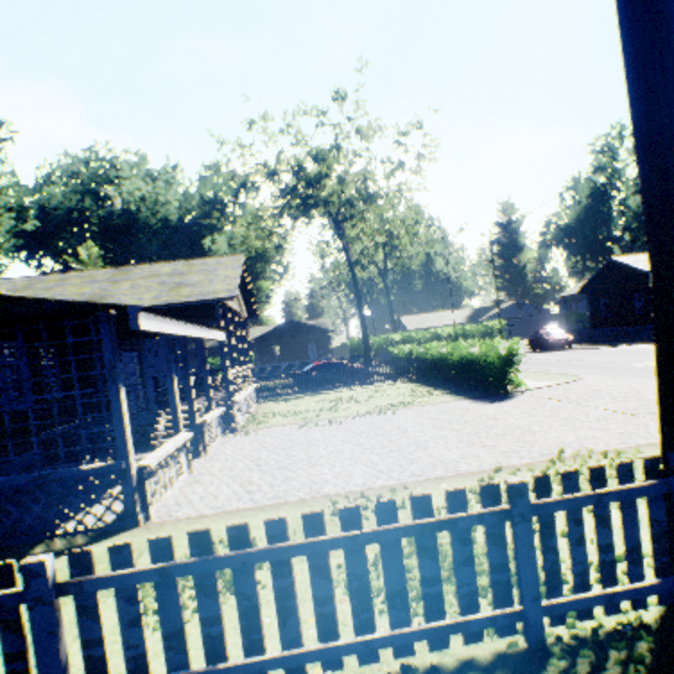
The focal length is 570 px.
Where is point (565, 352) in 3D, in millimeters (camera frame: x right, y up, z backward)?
(16314, -1226, -39564)

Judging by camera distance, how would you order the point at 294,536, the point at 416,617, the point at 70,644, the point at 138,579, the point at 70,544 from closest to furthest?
1. the point at 138,579
2. the point at 416,617
3. the point at 70,644
4. the point at 294,536
5. the point at 70,544

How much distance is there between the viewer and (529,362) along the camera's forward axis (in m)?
33.7

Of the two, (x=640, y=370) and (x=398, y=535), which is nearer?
(x=398, y=535)

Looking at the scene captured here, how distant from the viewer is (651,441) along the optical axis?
33.3 ft

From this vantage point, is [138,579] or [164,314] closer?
[138,579]

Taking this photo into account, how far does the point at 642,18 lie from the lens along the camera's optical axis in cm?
490

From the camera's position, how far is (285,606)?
420 centimetres

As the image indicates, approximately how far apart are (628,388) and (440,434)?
7.27 metres

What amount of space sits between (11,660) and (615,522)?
20.0 feet

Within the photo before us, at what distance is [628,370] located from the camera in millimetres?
22527

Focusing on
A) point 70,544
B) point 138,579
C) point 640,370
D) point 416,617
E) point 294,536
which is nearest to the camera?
point 138,579

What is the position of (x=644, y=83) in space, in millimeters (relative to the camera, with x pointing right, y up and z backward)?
(2708, 2201, -4960)

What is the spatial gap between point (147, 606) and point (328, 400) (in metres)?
20.7

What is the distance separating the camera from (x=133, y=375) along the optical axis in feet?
72.6

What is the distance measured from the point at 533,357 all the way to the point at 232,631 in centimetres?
3579

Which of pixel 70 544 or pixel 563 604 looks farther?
pixel 70 544

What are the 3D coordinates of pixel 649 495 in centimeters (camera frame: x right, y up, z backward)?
(251, -128, -435)

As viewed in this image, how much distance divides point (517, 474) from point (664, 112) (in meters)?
6.11

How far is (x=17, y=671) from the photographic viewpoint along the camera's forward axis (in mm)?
4077

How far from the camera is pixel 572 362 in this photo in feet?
97.3

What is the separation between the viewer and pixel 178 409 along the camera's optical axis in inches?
528

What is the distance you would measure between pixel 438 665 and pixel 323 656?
2.80 feet
